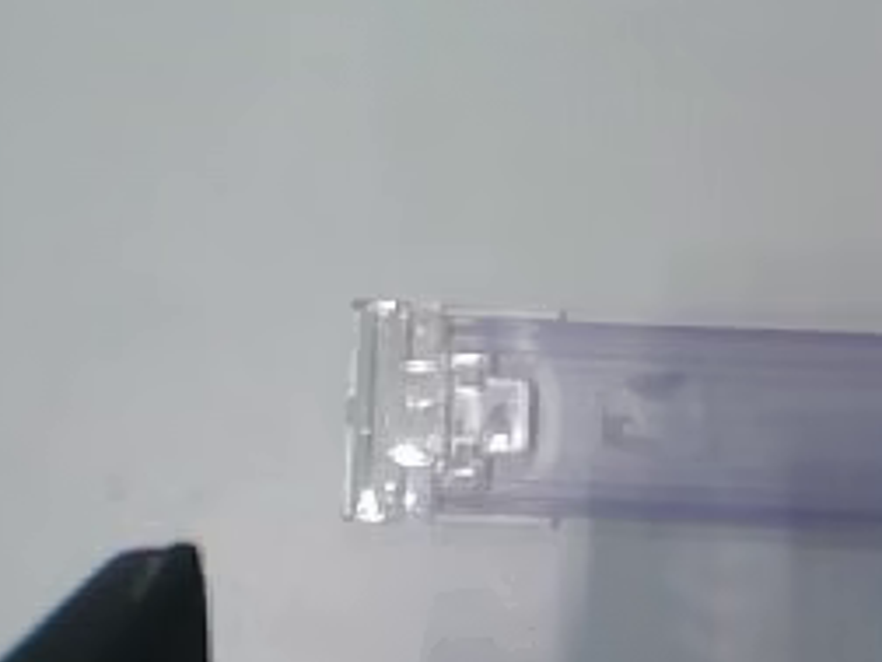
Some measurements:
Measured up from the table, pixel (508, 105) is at 0 cm.
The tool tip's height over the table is 18 cm.
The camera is 30 cm above the table.
